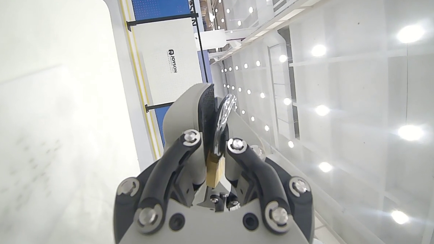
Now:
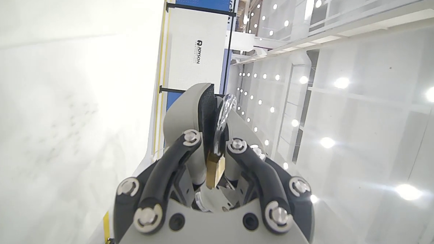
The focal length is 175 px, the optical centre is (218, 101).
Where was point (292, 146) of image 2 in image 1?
[291, 123]
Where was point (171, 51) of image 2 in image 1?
[146, 68]
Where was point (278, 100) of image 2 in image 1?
[265, 85]
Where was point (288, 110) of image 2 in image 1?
[277, 91]
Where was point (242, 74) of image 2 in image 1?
[224, 70]
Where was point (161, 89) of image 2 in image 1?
[147, 107]
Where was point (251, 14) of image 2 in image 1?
[215, 10]
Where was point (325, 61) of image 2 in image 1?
[297, 34]
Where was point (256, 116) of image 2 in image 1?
[249, 106]
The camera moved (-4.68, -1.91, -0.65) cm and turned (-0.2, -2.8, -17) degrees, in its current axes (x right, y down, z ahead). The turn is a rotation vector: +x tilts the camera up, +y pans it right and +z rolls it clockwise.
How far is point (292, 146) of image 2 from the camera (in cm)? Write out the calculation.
Match in image 1: (291, 123)
Lens distortion: small
With the camera's turn undone = (291, 123) rotated by (0.2, 2.8, 17) degrees = (291, 145)
Shift in x = 291 - 292 = -1 px, too small to triangulate
Depth by eye ≈ 574.3 cm
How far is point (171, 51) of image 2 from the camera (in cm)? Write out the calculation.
Match in image 1: (146, 68)
Lens distortion: small
With the camera's turn undone = (146, 68) rotated by (0.2, 2.8, 17) degrees = (168, 50)
Shift in x = 168 - 171 = -3 px, too small to triangulate
Depth by eye ≈ 294.0 cm
